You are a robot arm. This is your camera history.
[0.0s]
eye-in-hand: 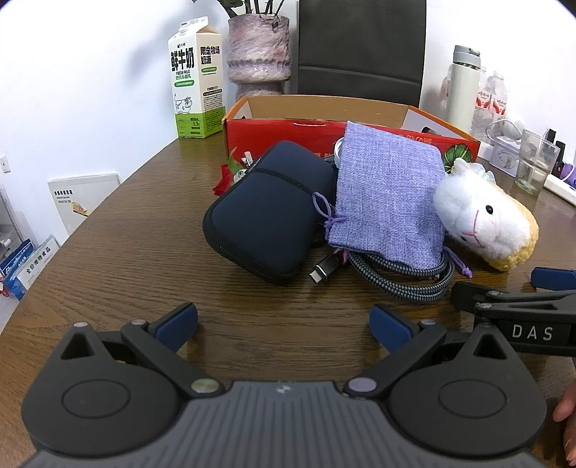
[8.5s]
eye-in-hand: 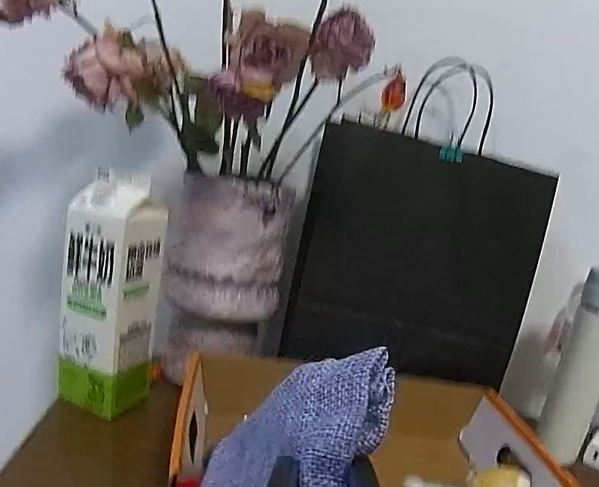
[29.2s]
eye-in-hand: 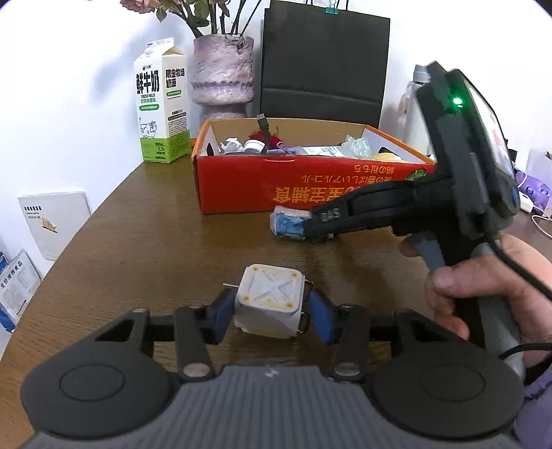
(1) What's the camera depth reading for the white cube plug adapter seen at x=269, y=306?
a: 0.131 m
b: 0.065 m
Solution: a
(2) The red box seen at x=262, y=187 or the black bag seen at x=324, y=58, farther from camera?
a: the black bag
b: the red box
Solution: a
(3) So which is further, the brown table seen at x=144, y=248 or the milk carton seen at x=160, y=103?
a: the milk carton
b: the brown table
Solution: a
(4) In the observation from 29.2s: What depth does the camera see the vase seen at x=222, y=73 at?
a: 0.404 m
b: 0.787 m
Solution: a
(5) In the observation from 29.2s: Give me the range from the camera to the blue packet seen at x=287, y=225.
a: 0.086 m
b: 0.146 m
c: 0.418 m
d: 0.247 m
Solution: d
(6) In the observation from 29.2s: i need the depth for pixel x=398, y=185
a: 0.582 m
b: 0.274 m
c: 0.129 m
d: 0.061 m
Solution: c
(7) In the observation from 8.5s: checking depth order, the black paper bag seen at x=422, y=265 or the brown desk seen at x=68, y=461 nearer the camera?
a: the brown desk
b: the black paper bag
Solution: a
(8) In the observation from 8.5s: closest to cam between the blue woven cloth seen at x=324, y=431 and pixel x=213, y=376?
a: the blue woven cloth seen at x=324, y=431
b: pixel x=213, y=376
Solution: a
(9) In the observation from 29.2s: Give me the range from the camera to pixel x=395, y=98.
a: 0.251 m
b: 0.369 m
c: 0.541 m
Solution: c
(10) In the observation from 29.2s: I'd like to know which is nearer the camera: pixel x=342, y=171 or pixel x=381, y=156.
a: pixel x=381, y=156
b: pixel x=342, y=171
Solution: b
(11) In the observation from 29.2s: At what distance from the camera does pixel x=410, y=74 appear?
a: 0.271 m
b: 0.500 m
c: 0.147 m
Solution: b
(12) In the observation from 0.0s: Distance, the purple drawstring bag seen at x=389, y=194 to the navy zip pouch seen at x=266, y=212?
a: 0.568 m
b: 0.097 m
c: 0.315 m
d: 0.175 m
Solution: b
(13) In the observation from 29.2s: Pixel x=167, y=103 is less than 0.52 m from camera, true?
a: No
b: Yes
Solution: b
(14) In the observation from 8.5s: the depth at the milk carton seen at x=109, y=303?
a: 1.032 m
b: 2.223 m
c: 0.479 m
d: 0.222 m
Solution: c
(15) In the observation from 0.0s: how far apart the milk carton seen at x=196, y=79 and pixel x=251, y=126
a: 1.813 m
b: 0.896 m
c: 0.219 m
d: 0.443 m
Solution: c
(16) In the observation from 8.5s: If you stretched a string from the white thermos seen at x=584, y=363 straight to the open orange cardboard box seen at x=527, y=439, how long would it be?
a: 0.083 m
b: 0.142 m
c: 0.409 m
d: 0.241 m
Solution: b
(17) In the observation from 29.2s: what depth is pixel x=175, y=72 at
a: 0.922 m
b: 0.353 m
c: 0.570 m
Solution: b
